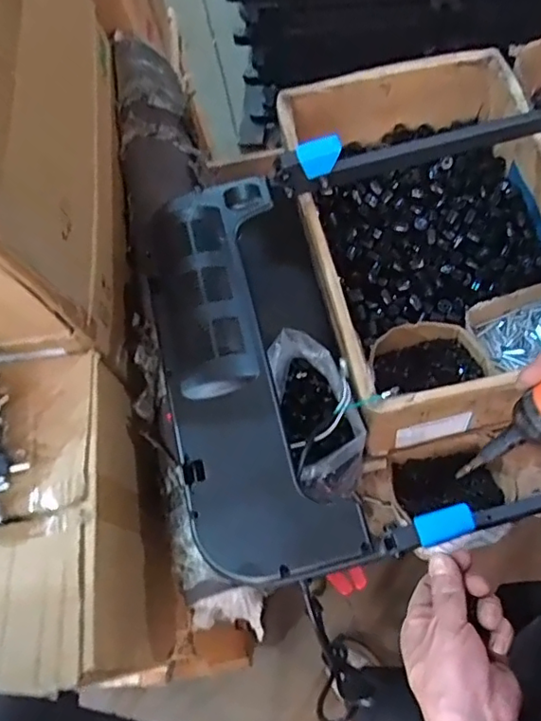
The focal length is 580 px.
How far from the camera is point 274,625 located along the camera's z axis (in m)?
1.386

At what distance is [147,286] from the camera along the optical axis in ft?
2.471

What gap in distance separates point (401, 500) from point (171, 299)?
1.322ft

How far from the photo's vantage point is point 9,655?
556 millimetres

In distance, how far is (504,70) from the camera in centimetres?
90.5

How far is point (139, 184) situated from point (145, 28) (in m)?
0.399

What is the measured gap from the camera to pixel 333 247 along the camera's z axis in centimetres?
91.2

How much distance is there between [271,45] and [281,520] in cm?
150.2

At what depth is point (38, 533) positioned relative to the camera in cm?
61.3

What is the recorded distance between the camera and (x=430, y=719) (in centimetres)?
39.3

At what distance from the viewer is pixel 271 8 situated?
1.565 meters

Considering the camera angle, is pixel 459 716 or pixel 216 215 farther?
pixel 216 215

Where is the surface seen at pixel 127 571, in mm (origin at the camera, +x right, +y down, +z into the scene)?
(-153, 233, 640)

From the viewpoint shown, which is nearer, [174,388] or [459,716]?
[459,716]

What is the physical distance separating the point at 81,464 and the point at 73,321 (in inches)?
5.85

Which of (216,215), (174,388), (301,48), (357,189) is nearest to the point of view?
(174,388)

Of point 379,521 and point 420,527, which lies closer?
point 420,527

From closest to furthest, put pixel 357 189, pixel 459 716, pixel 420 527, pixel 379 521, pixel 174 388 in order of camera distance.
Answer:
pixel 459 716
pixel 420 527
pixel 174 388
pixel 379 521
pixel 357 189

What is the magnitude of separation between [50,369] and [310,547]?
34.8cm

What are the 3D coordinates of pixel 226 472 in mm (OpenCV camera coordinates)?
(-42, 117, 597)

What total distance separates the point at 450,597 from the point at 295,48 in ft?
5.291

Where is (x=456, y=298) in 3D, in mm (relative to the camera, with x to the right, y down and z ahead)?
(283, -90, 865)

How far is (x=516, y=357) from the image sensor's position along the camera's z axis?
2.618 feet
